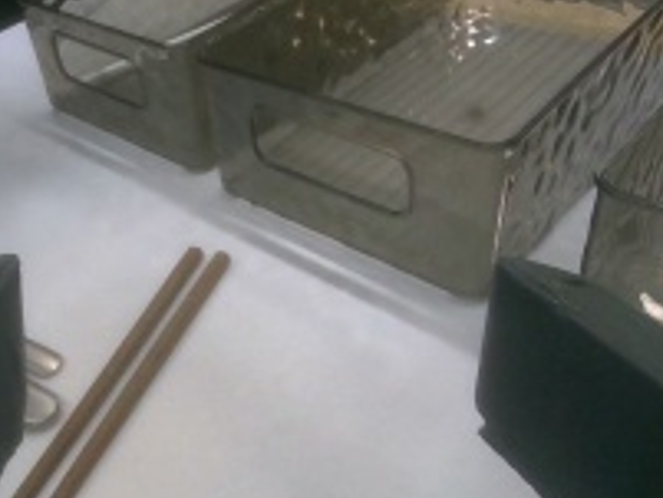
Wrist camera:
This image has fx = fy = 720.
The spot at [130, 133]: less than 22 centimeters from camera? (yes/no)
no
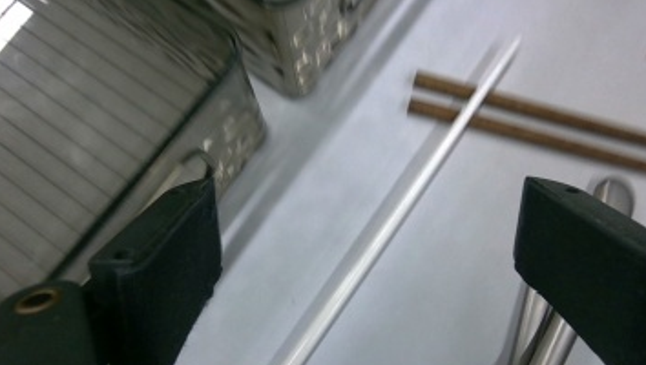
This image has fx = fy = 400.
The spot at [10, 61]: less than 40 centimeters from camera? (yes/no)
yes
